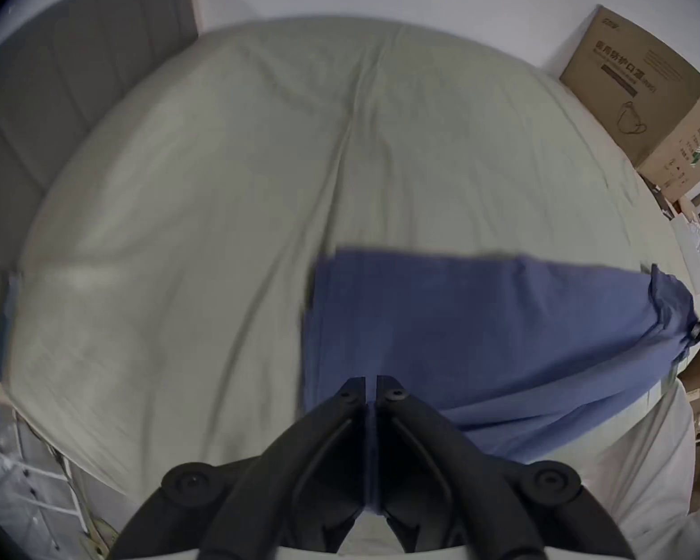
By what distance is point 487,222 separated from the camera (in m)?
0.22

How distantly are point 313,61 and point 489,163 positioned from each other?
352 mm

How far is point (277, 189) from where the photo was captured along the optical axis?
0.707 feet

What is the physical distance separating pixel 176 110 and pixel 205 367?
1.244ft

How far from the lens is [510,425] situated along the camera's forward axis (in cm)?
15.0

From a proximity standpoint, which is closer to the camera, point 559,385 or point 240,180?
point 559,385

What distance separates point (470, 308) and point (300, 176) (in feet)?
0.62

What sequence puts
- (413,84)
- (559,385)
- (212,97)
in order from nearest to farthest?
(559,385), (212,97), (413,84)

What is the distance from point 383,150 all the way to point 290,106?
0.473 ft

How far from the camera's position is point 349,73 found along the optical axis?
1.048 feet

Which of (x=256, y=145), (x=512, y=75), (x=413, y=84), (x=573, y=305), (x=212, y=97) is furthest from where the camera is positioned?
(x=512, y=75)

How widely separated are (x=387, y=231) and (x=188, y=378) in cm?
19.1

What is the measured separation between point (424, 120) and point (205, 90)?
35.0 centimetres

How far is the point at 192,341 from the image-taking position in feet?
0.52

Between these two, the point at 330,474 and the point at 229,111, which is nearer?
the point at 330,474

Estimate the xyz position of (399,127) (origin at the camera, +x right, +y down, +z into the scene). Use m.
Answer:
(0.057, -0.182, 0.264)

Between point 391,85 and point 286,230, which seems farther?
point 391,85

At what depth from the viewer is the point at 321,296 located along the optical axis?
17.9 cm

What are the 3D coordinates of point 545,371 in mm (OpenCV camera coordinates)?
(164, 79, 164)

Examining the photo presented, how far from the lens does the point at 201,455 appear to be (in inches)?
5.03

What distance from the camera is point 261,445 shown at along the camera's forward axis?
0.14m

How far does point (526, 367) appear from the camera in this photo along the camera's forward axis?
0.17 m

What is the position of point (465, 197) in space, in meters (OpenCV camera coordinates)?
(0.116, -0.083, 0.229)
